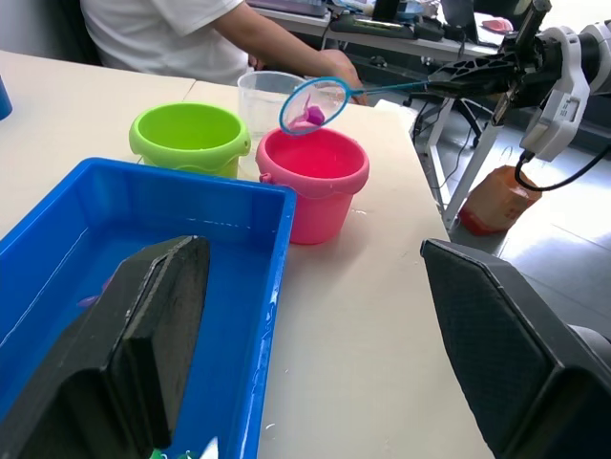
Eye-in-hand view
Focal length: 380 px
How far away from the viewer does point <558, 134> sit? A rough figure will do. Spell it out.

Thirty centimetres

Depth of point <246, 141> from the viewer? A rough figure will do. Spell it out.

Forty centimetres

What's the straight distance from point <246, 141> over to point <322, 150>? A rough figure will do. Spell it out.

Nine centimetres

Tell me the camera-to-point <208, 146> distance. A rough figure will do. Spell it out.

Forty-four centimetres

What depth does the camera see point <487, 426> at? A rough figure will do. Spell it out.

Seven centimetres

